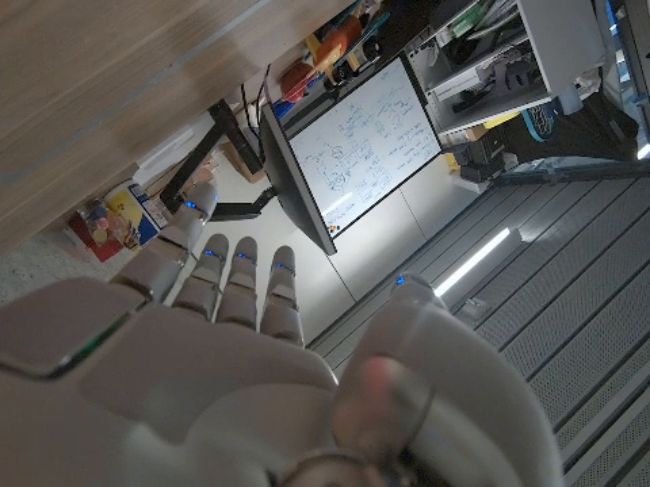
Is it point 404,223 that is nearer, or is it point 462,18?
point 462,18

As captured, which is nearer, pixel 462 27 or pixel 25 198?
pixel 25 198

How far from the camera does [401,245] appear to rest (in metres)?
2.80

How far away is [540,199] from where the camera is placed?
8.247 feet

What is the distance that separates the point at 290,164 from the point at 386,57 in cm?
46.5

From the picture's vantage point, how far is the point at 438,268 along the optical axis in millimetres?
2521

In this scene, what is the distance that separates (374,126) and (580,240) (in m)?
1.45

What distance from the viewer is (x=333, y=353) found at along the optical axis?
234.7 cm

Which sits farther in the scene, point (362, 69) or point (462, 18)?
point (462, 18)

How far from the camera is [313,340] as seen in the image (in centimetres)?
265.3

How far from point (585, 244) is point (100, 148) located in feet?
7.89

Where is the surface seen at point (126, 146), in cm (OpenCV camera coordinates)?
(-34.5, -15.5, 49.3)

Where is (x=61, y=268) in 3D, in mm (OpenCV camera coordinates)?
(-677, 60, 708)

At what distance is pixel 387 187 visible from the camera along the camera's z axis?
2424 mm

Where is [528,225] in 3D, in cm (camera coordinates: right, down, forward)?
(147.1, -11.9, 234.4)

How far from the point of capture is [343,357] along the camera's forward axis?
7.413 ft

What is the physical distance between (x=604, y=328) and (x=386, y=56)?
1.51 m

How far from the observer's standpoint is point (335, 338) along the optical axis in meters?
2.49

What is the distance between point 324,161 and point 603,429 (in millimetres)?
1880

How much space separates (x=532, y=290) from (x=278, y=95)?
1.74 metres

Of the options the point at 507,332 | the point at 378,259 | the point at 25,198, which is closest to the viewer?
the point at 25,198

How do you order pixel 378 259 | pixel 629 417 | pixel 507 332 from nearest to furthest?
pixel 629 417, pixel 507 332, pixel 378 259

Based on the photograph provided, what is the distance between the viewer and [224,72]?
512 millimetres
